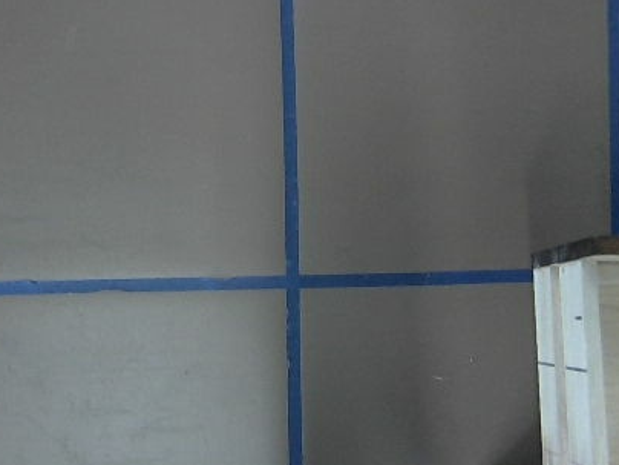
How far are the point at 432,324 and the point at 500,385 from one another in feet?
0.220

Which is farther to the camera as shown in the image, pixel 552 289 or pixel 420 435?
pixel 420 435

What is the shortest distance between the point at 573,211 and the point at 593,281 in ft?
0.583

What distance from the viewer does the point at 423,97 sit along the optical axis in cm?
53.5

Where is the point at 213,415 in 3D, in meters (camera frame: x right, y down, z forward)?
(-0.071, 0.135, 0.517)

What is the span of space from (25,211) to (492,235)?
34.6 centimetres

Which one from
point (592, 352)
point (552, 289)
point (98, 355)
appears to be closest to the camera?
point (592, 352)

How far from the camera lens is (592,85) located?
1.788 feet

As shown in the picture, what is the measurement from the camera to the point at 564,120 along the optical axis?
1.780 feet

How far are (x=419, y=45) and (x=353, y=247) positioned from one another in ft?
0.519

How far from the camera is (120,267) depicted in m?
0.514

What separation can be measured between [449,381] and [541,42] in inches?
10.25

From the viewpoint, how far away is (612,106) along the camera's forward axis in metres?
0.546

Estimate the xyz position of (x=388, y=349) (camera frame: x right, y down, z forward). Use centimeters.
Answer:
(5.8, 8.6, 52.9)

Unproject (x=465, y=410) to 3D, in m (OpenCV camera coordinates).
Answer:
(0.114, 0.131, 0.532)

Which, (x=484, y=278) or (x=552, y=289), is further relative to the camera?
(x=484, y=278)

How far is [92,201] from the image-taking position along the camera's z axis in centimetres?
51.4

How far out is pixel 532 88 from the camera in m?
0.542

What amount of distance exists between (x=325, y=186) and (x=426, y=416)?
0.185 metres

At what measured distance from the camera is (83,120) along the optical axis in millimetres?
515

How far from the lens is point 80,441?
50.9 centimetres

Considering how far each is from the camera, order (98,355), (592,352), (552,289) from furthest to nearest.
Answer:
1. (98,355)
2. (552,289)
3. (592,352)

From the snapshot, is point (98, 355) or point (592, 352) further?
point (98, 355)
